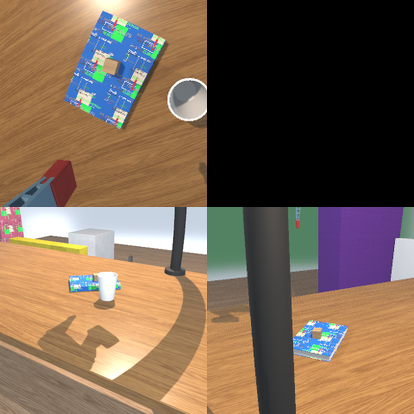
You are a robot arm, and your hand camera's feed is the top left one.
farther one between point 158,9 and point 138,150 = point 138,150
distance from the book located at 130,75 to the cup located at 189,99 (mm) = 119
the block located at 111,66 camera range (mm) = 369
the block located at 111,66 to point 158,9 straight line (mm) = 136
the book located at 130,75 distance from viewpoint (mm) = 387
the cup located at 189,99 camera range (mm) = 378
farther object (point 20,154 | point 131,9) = point 20,154
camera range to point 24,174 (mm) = 543
